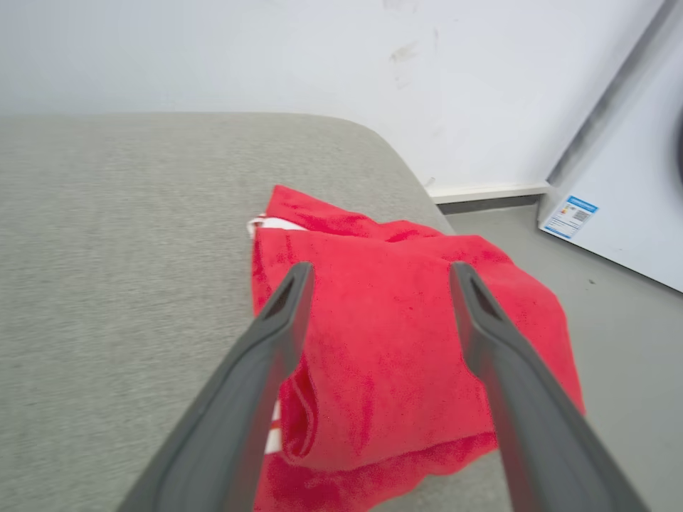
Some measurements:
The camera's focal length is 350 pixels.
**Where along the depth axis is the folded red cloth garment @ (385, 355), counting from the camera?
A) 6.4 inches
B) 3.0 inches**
A) 6.4 inches

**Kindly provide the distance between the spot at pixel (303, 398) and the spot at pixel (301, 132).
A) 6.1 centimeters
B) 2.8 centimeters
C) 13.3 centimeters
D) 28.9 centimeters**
D) 28.9 centimeters

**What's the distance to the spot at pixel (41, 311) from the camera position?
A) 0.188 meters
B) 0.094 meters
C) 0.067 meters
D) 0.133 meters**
A) 0.188 meters

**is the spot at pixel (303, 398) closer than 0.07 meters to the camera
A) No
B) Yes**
A) No

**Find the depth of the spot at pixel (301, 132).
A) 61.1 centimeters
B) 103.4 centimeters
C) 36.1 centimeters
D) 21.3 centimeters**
C) 36.1 centimeters

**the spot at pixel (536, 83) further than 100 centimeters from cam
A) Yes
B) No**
B) No

